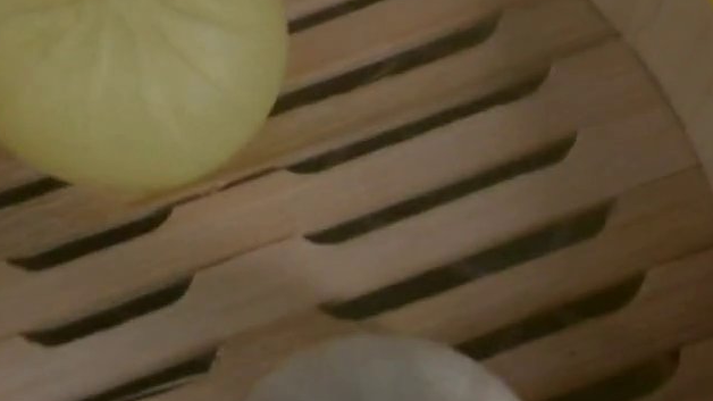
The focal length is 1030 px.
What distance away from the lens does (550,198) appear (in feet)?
0.595

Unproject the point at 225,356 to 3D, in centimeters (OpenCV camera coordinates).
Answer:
(-2.3, 2.7, 17.6)

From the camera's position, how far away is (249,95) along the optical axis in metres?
0.173

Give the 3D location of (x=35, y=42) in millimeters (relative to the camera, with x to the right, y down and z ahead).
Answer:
(-49, -24, 161)

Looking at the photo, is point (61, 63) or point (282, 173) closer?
point (61, 63)

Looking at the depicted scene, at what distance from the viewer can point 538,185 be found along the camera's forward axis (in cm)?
18.3

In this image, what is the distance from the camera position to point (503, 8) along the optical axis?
0.651 feet

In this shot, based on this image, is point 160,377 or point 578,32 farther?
point 578,32

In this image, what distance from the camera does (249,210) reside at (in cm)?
18.6

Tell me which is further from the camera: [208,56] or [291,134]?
[291,134]

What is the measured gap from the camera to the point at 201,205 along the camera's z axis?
0.613 feet

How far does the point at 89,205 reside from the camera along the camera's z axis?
0.187 meters

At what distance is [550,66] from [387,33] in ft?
0.102

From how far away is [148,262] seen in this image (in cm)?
18.3

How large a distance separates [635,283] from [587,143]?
0.088 ft

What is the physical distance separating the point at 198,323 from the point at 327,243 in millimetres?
27

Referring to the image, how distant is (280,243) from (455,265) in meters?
0.031

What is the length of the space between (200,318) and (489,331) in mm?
50

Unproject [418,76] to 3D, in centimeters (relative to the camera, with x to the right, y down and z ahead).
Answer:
(1.2, -2.3, 19.5)

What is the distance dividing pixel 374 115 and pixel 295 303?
39mm

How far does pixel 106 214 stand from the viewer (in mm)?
187
